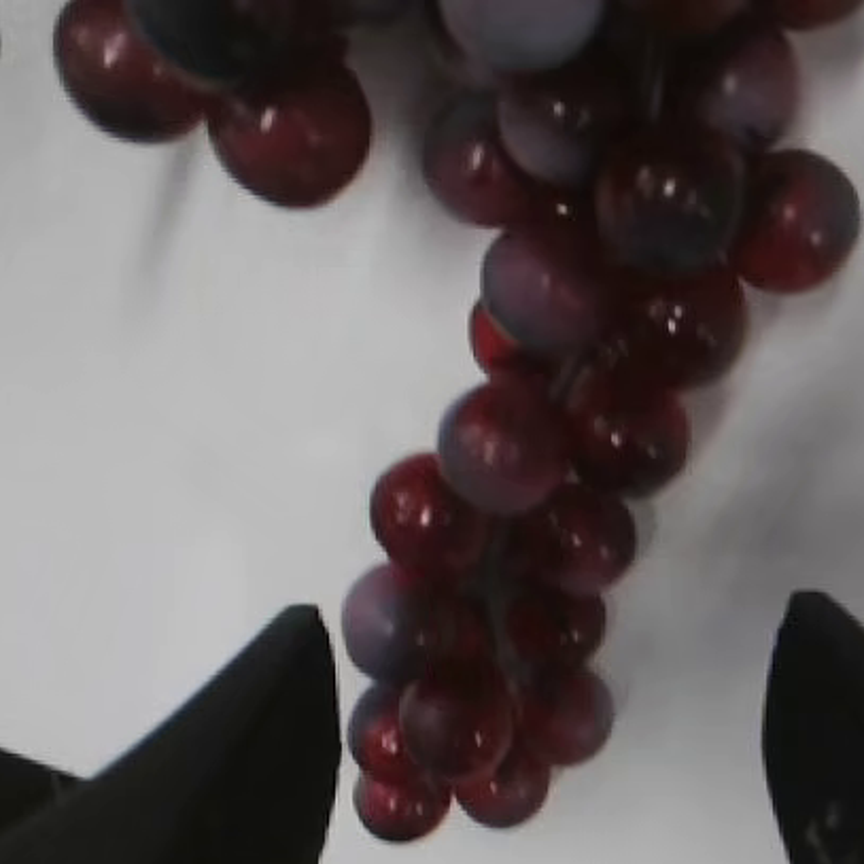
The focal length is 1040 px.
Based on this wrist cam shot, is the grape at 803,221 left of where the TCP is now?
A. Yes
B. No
B
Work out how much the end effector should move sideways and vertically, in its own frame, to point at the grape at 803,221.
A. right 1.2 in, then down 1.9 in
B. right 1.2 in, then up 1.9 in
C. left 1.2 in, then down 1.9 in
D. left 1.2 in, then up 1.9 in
B
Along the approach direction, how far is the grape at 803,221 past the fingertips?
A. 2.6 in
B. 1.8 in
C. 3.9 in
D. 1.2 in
D
